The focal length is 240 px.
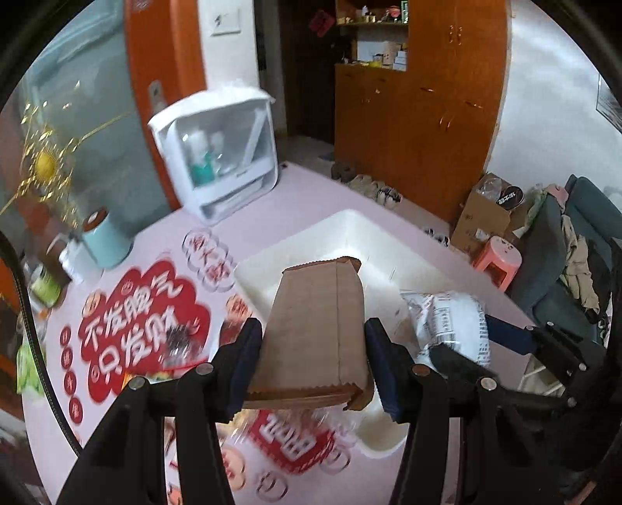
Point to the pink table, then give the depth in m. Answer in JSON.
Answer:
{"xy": [303, 202], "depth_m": 0.604}

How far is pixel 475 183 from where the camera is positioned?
1333mm

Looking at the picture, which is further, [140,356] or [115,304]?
[115,304]

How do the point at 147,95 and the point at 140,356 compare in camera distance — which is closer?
the point at 140,356

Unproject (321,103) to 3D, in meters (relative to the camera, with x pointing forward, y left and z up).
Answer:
(2.457, -0.147, 1.956)

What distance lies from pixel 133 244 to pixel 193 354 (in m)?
0.406

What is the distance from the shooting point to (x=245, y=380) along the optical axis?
0.083 metres

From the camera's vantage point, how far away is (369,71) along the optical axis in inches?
54.68

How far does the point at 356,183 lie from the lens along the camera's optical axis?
6.585 feet

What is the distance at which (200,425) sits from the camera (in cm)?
4.9

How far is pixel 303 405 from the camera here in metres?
0.094

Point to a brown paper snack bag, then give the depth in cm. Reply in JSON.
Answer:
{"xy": [317, 323], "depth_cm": 11.3}

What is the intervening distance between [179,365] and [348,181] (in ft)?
6.752

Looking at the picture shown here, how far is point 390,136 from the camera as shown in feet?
5.412

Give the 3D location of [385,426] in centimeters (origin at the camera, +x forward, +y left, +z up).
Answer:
(25.7, -10.3, -22.1)

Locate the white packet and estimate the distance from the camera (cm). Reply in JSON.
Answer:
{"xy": [451, 323], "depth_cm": 13.7}

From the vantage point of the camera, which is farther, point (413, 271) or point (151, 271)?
point (151, 271)

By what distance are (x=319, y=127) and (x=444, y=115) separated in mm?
1870

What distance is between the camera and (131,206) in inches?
21.39

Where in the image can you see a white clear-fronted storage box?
[222, 152]

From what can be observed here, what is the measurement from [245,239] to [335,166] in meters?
1.870

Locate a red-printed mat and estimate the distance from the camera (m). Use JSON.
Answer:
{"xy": [136, 330], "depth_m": 0.361}

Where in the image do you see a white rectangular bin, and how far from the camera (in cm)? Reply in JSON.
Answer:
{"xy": [350, 229], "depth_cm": 45.0}
